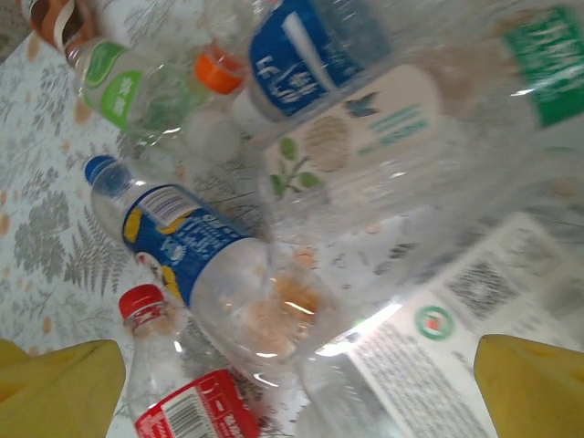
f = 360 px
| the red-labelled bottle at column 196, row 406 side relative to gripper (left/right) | Left. |
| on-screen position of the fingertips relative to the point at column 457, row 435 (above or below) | Above. |
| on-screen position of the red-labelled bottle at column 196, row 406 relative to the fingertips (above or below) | Below. |
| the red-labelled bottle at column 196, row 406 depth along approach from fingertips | 0.066 meters. |
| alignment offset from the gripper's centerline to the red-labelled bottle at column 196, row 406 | 0.056 meters left, then 0.108 meters down. |
